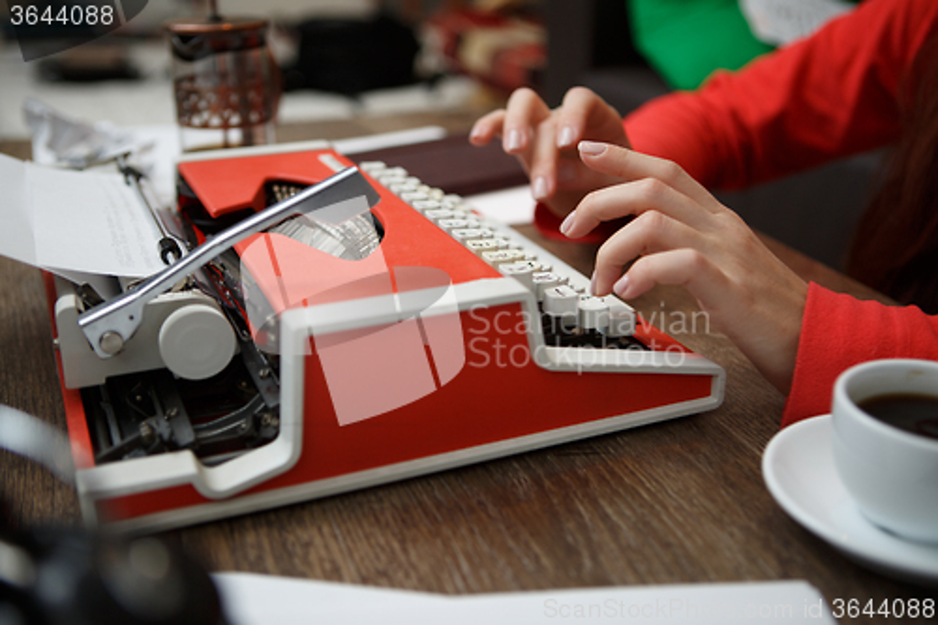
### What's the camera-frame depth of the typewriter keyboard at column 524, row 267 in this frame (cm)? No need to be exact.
It's roughly 51cm from the lens.

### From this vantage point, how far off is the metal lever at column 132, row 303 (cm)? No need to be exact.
The depth is 47cm.

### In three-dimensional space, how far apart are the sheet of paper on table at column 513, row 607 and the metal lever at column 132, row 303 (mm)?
~212mm

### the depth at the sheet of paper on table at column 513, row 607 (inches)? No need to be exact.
Depth: 16in.

